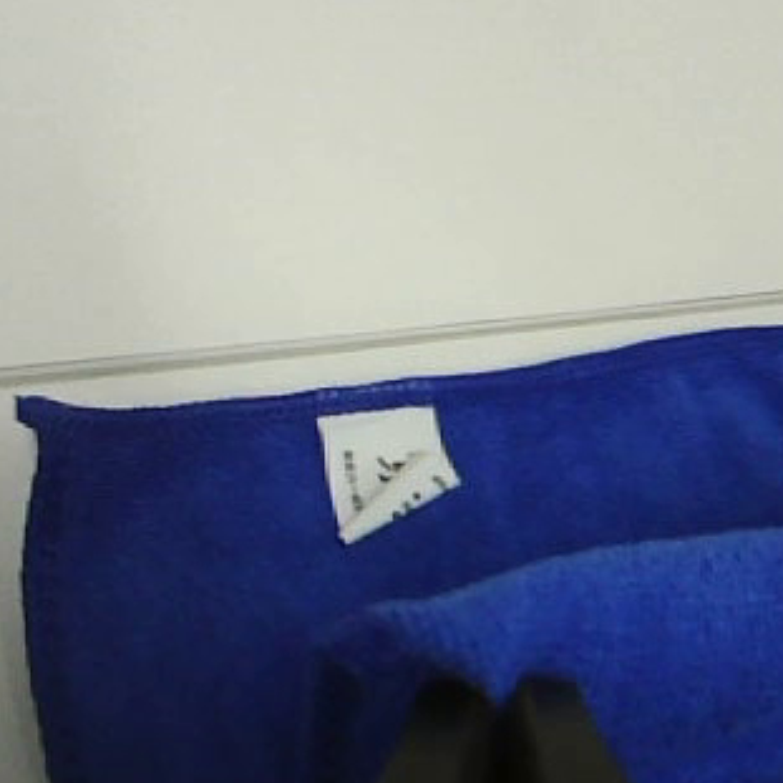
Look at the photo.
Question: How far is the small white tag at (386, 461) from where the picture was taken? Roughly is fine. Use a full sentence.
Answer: The range from the camera to the small white tag at (386, 461) is 10 in.

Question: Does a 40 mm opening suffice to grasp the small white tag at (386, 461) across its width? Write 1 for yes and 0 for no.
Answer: 1

